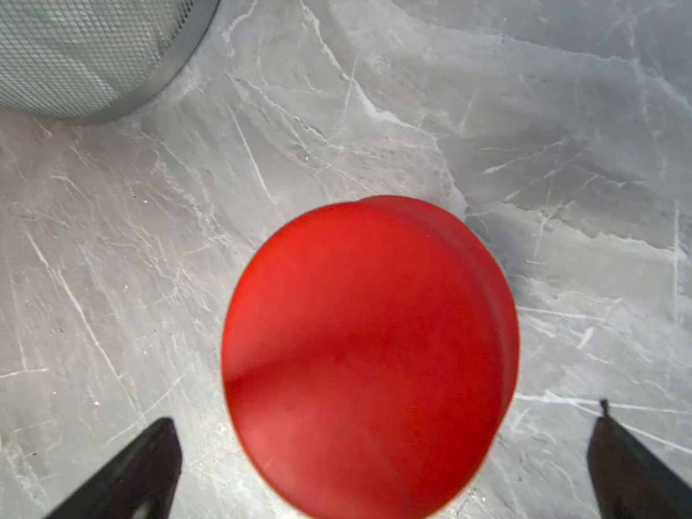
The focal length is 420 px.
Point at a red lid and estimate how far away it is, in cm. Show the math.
Position in the image: (369, 354)
Edge pixels: (233, 295), (500, 421)
Size in the image = √((500 - 233)² + (421 - 295)²) = 295 px
True size ≈ 6.3 cm
Distance = focal length · true size / size in the image = 420 · 6.3 / 295 = 9.0 cm
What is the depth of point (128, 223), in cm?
27.7
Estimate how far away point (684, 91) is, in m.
0.197
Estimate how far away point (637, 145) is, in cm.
20.0
